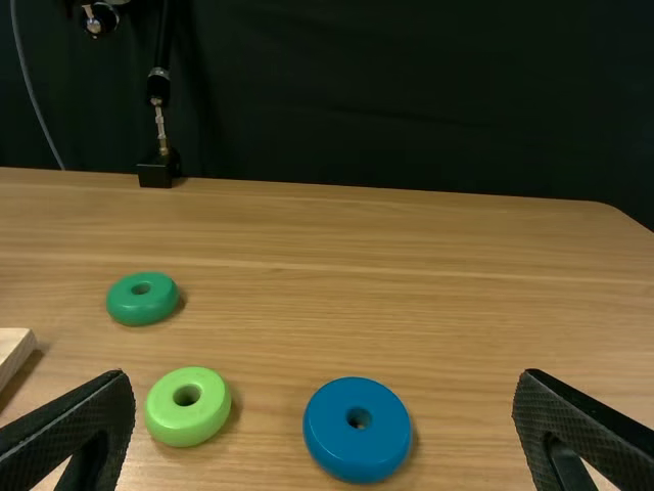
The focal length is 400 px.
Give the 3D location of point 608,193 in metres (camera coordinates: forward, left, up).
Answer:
(0.693, -0.508, 0.094)

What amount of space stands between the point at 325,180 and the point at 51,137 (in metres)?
0.48

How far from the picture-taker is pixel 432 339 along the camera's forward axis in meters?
0.34

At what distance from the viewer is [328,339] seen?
1.086 feet

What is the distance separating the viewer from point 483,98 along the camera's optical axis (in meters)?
0.63

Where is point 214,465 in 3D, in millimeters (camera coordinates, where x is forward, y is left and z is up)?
(234, 63, -130)

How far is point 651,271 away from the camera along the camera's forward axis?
0.46m

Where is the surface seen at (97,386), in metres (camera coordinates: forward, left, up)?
(0.083, 0.047, -0.029)

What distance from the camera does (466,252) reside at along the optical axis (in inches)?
18.42

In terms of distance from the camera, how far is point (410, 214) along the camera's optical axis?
1.802 ft

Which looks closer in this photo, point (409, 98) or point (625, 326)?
point (625, 326)

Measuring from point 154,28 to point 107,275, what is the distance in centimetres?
41.6

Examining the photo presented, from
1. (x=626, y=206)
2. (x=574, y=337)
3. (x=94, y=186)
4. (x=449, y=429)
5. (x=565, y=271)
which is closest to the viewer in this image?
(x=449, y=429)

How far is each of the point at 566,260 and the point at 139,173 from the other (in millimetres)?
576

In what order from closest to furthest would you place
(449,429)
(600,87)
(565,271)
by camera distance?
(449,429), (565,271), (600,87)

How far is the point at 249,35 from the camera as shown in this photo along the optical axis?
2.014 feet

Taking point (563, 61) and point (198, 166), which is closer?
point (563, 61)

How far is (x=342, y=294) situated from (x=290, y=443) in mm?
163

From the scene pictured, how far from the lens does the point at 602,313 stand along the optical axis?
38.3 cm

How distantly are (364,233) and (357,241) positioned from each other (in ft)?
0.08

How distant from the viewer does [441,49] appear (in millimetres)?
603

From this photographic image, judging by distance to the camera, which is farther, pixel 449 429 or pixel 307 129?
pixel 307 129

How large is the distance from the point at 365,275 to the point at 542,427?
33.2cm
